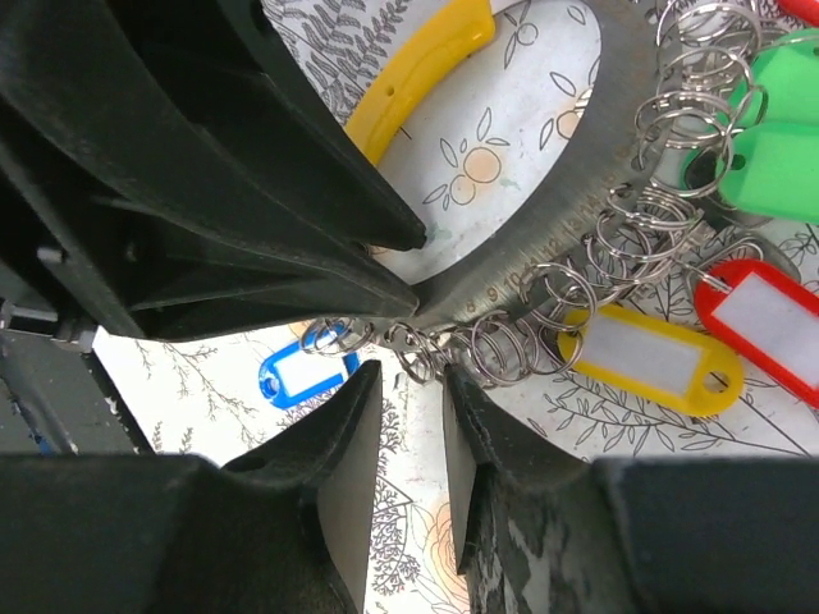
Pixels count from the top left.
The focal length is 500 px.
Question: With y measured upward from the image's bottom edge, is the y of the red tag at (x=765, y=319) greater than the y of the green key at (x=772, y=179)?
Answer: no

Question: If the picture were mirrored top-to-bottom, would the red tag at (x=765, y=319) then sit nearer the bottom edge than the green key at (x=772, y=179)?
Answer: no

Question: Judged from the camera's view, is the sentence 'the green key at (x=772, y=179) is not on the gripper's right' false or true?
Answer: false

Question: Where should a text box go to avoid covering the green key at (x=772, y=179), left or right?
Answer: left

